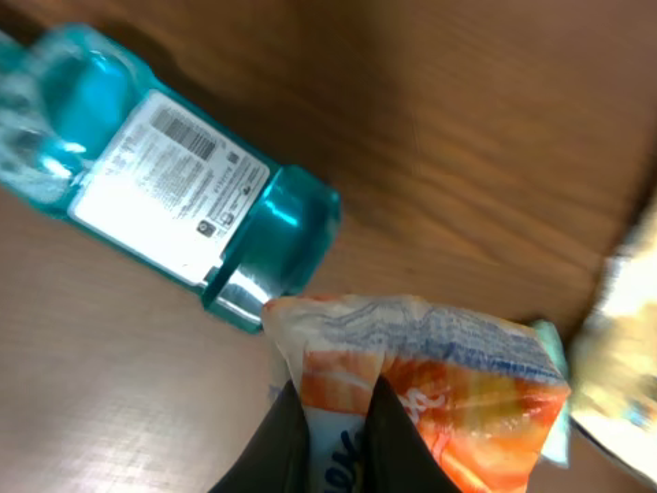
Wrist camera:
Measured from the camera, the bottle at 162,170 is 0.174 meters away.
Along the camera's viewing axis, the orange packet at 434,390 is 0.094 meters out.
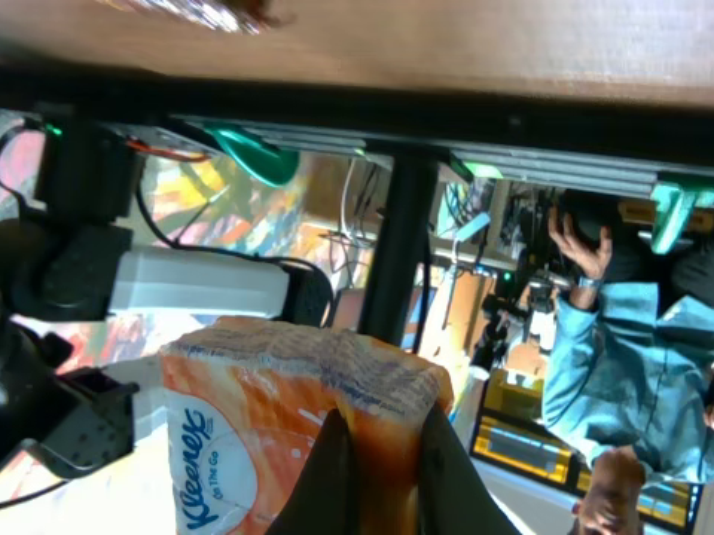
Measured from the camera, the spot at pixel 604,21 is 0.119 meters away.
Along the camera's viewing axis, the spot at pixel 371,137 is 0.229 meters out.
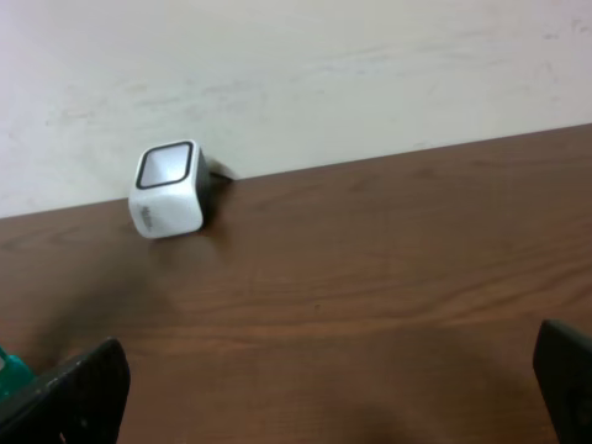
Measured from the camera, the pale wall at 361,51 is 0.523 meters away.
Along the camera's viewing axis, the spot at pixel 402,252 is 0.392 meters out.
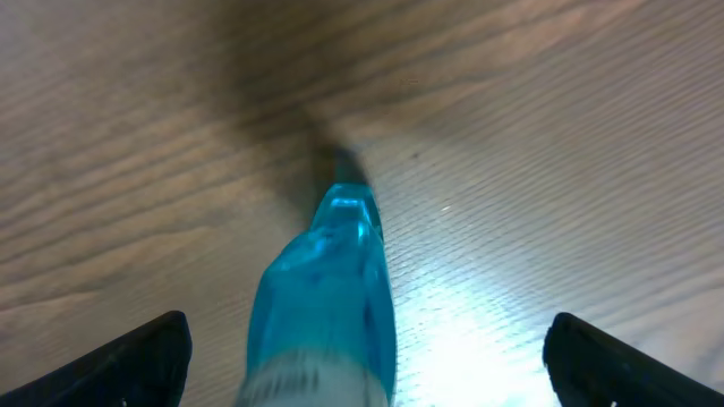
Measured from the camera, the spot at pixel 688,225 is 0.214 meters away.
Along the camera's viewing axis, the spot at pixel 618,142 is 0.209 meters out.
